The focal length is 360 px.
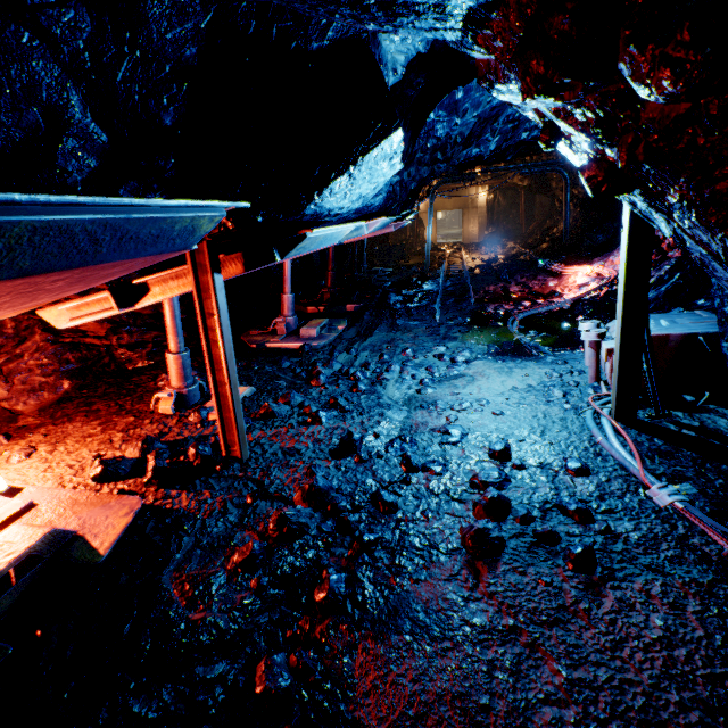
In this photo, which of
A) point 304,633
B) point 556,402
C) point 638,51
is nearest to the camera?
point 638,51

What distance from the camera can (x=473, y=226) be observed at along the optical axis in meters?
25.6

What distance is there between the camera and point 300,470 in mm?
3408

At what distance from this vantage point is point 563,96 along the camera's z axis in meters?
1.27

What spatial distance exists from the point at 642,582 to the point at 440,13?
317 centimetres

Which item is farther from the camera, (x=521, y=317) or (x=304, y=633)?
(x=521, y=317)

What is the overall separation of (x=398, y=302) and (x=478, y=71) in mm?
8595

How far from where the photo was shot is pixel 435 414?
4316 millimetres

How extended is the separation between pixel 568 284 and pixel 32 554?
34.5 feet

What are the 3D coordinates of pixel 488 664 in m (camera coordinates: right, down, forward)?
(0.65, 1.57, 1.90)

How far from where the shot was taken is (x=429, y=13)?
56.1 inches

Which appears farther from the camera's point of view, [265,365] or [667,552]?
[265,365]

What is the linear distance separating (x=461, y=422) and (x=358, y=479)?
1.44 meters

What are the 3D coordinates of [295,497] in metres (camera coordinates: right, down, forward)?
(-0.57, 1.11, 3.02)

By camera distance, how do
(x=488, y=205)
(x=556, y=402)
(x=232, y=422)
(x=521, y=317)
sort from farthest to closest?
1. (x=488, y=205)
2. (x=521, y=317)
3. (x=556, y=402)
4. (x=232, y=422)

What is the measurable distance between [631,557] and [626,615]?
455 mm

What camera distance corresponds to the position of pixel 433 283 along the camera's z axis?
12.1m

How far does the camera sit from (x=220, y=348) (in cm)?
308

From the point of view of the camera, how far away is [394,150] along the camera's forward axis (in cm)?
304

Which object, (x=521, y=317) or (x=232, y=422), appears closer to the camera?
(x=232, y=422)

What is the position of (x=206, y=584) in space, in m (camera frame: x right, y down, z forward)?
(-1.02, 1.42, 2.36)

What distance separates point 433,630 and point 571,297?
7766 millimetres

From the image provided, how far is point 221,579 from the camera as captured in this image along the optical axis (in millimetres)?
2398
